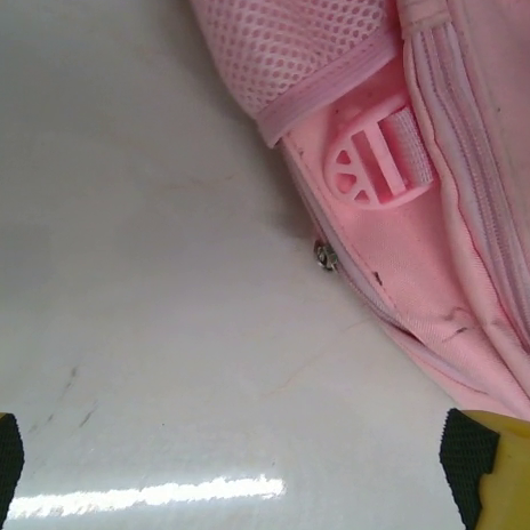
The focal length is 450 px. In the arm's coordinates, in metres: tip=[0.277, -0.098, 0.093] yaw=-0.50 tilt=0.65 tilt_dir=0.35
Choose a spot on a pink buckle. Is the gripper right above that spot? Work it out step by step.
Pink buckle: at (378, 166)
Spot straight below the gripper: (139, 365)
Error right in the image ≈ 0.069 m
Error up in the image ≈ 0.067 m
Image right, in the arm's axes = (cos(yaw), sin(yaw)) = (cos(-0.50), sin(-0.50)) = (0.878, -0.479)
Image up, in the arm's axes = (-sin(yaw), cos(yaw)) = (0.479, 0.878)
Move = error right × image right + error up × image up = 0.069 × (0.878, -0.479) + 0.067 × (0.479, 0.878) = (0.093, 0.026) m
Target = tip + move = (0.277, -0.098) + (0.093, 0.026) = (0.370, -0.072) m
Distance to move = √(0.093² + 0.026²) = 0.097 m
Lined up (within 0.02 m)? 0.097 ≥ 0.02, so no
